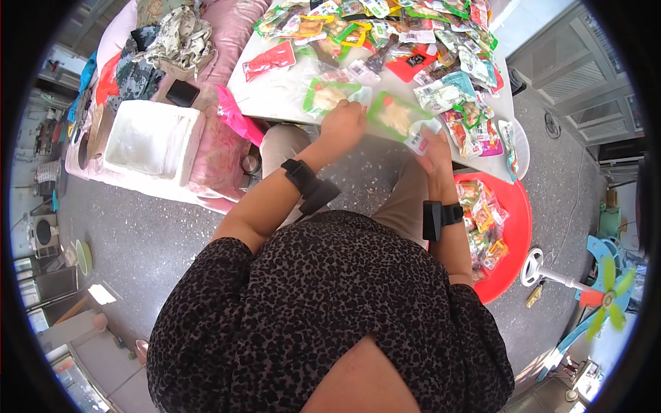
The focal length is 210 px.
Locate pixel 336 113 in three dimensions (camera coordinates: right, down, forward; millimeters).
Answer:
(8, -160, 335)

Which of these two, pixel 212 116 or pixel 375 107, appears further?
pixel 212 116

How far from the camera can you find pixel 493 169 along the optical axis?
413 mm

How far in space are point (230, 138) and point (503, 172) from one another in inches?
31.70

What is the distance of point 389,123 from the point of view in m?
0.38

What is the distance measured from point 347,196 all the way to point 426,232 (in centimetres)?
56.7

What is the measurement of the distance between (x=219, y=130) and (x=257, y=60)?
0.769 ft

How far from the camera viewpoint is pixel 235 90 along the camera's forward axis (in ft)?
1.39

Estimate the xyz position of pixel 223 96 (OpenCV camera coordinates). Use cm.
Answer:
(-26.9, -27.4, 42.1)

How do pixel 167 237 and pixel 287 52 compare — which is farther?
pixel 167 237

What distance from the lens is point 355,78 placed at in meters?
0.41

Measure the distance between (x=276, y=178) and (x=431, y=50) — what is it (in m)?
0.49

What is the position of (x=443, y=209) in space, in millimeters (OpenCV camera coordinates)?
(202, 5, 343)

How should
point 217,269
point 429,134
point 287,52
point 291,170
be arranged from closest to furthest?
point 217,269 < point 291,170 < point 429,134 < point 287,52

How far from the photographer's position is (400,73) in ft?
1.32

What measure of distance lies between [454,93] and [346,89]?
0.26 m

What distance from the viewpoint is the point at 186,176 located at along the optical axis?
46.0 cm

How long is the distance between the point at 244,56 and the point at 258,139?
0.24 metres

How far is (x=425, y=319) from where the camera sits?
0.563 ft

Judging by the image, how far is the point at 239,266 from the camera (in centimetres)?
20.7

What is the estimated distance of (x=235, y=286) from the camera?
0.591 ft

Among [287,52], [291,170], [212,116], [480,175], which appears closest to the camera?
[291,170]

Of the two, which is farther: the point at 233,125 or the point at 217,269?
the point at 233,125
